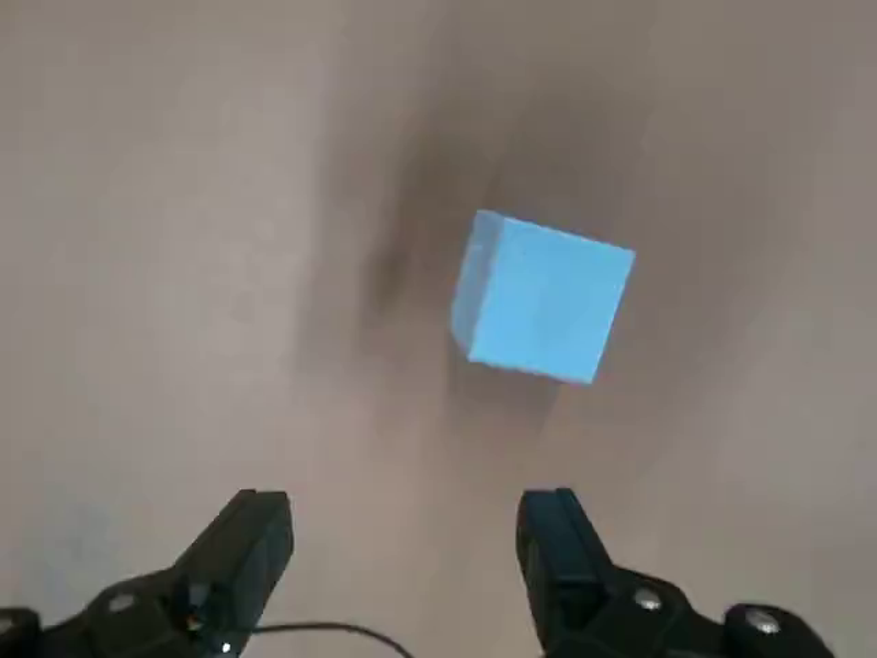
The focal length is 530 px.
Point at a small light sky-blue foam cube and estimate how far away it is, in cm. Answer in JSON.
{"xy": [541, 295], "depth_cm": 22.1}
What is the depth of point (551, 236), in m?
0.215
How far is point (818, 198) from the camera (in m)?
0.287
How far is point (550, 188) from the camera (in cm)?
26.6
